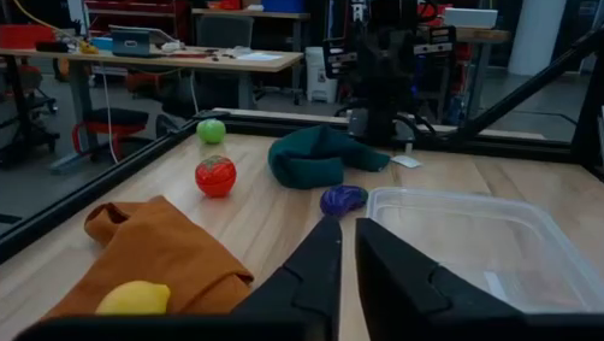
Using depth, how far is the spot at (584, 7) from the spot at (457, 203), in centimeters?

Around 580.0 centimeters.

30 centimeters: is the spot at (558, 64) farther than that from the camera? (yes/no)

yes

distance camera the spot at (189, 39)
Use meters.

Somewhere near 4.888 meters.

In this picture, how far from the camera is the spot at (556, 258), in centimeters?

Roughly 30.6 centimeters.

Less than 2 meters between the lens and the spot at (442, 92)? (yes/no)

no

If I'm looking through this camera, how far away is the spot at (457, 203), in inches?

Roughly 15.4 inches from the viewpoint.

